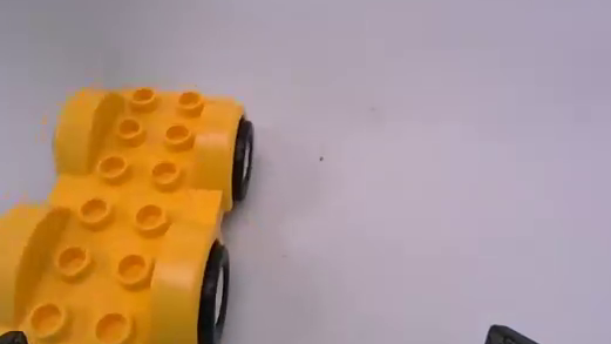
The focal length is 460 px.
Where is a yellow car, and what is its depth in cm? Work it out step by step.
Location: (121, 233)
Opposite edges: (9, 211), (227, 250)
Size in pixels = √((227 - 9)² + (250 - 211)²) = 221 px
Real size ≈ 5.7 cm
Distance from the camera = focal length · real size / size in pixels = 460 · 5.7 / 221 = 11.9 cm
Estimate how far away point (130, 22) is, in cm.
22.4
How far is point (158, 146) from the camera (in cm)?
14.7
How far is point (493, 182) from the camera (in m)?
0.16
